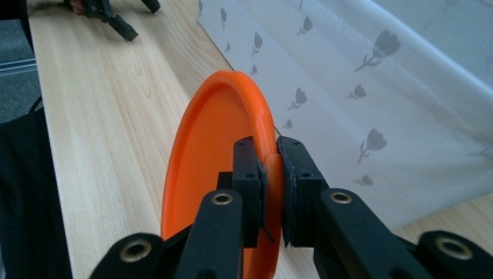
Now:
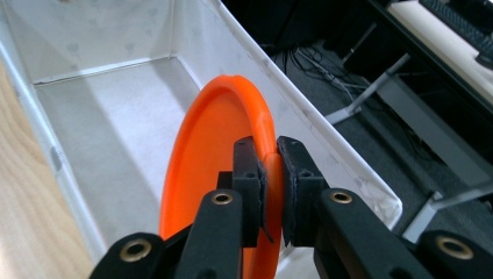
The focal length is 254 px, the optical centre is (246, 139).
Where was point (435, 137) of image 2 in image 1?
out of view
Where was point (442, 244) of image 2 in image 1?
on the gripper
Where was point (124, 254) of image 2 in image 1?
on the gripper
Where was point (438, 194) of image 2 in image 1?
out of view
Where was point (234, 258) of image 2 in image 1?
on the gripper
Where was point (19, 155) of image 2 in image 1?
[199, 62]
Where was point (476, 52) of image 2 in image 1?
out of view
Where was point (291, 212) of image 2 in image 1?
on the gripper
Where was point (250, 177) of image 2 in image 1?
on the gripper
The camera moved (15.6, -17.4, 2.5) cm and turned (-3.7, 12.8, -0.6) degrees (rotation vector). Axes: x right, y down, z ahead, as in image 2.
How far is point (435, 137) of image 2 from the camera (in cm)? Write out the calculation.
In image 1: out of view, so can't triangulate
Estimated depth ≈ 139.6 cm
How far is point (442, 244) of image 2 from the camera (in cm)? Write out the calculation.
In image 1: it moves with the camera, so can't triangulate
Estimated depth ≈ 5.7 cm
